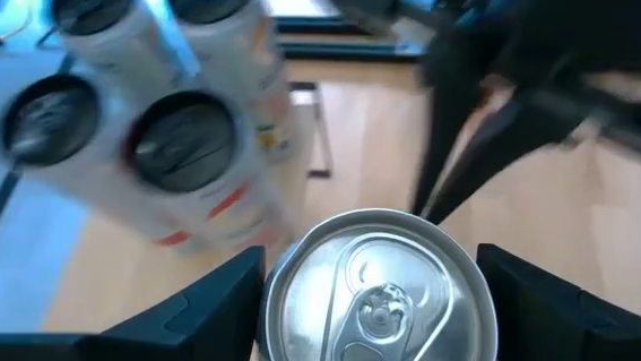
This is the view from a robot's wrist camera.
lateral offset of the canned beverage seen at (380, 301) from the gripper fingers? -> Right: 0.003 metres
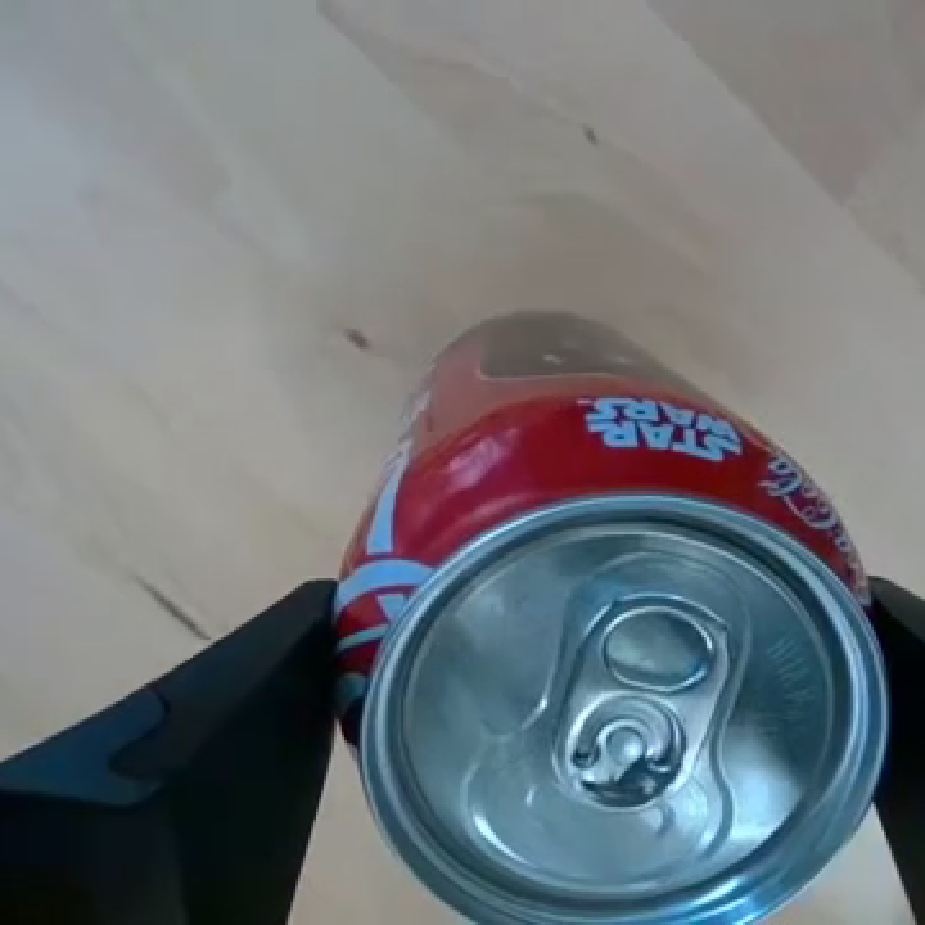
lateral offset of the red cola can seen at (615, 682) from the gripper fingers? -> Right: 0.003 metres
